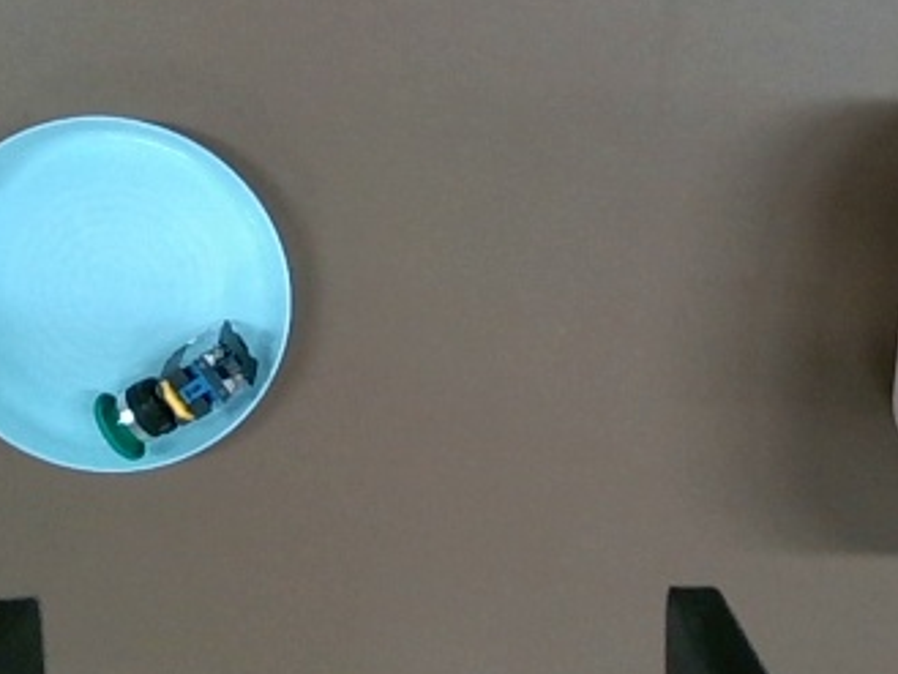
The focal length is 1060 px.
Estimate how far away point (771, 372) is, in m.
0.569
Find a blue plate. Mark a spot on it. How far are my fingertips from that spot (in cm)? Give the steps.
Where the fingertips would meet: pixel (362, 613), depth ≈ 16.4 cm
Blue plate: pixel (96, 244), depth ≈ 53.9 cm
Ahead = object depth - fingertip depth = 53.9 - 16.4 = 37.5 cm
Right of the fingertips ≈ -15.9 cm
Down from the fingertips ≈ -4.7 cm
Distance = √(ahead² + right² + down²) = √(37.5² + (-15.9)² + (-4.7)²) = 41.0 cm
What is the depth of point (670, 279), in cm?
55.7
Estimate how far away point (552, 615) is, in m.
0.589
